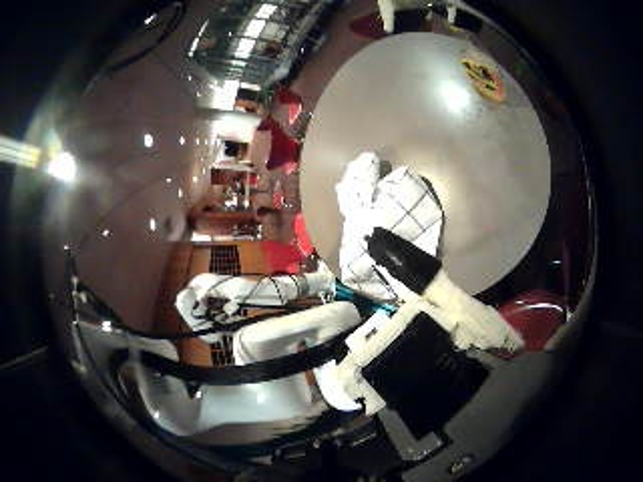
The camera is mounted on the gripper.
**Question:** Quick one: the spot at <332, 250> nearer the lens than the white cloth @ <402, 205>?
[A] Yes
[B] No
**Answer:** [B]

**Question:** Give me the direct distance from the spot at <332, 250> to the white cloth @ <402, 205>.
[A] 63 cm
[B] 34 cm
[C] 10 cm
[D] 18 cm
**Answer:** [B]

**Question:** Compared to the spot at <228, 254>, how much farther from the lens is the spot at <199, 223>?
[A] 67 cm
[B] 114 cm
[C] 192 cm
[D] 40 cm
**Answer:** [A]

